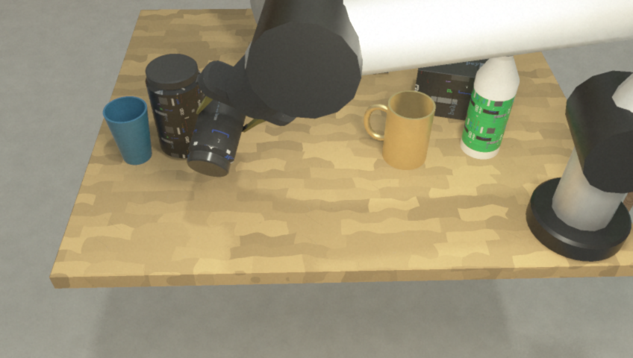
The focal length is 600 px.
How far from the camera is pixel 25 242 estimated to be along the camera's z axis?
186.6cm

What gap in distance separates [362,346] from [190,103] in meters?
0.975

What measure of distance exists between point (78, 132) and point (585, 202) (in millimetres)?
1913

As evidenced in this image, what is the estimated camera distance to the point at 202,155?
2.469 feet

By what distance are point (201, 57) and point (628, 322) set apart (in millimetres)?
1369

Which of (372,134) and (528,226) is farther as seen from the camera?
(372,134)

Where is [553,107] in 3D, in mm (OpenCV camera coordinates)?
(420, -126, 1065)

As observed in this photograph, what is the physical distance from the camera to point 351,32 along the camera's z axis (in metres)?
0.532

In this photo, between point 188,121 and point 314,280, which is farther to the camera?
point 188,121

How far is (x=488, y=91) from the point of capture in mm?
880

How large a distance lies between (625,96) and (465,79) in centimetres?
31.2

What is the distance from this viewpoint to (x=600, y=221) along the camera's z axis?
0.805 m

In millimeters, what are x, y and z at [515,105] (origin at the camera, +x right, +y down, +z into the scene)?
(354, -131, 1069)

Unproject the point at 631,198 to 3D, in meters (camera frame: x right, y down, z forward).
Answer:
(0.926, 0.058, 1.769)

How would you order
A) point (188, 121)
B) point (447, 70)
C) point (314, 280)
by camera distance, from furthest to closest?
point (447, 70) → point (188, 121) → point (314, 280)

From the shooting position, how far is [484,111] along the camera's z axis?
0.905 m

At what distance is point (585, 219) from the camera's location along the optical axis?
805 millimetres

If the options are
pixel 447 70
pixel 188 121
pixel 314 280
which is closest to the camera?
pixel 314 280

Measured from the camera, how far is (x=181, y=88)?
872mm

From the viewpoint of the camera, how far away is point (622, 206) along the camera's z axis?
0.852m

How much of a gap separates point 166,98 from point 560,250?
594 mm

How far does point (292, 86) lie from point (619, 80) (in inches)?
17.14

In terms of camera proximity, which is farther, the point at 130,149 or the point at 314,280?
the point at 130,149
